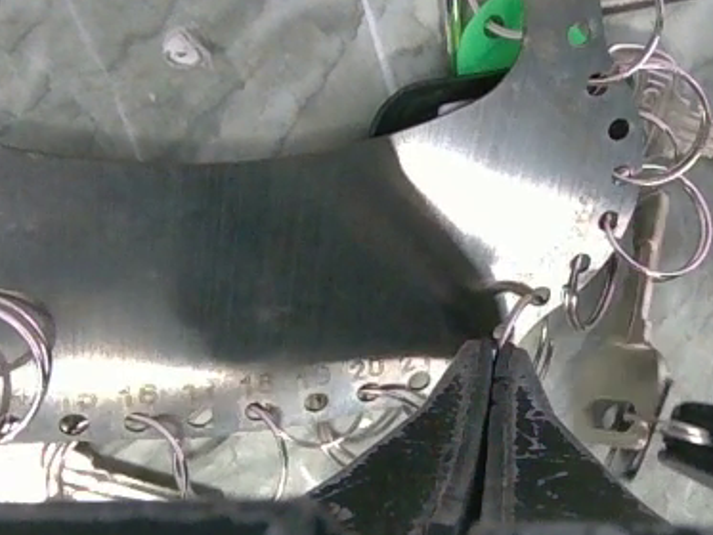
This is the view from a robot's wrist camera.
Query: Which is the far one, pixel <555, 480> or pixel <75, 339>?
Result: Pixel <75, 339> is the farther one.
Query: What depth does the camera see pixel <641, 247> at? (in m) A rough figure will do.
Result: About 0.16 meters from the camera.
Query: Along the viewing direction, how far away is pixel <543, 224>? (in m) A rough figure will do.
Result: Its depth is about 0.15 meters.
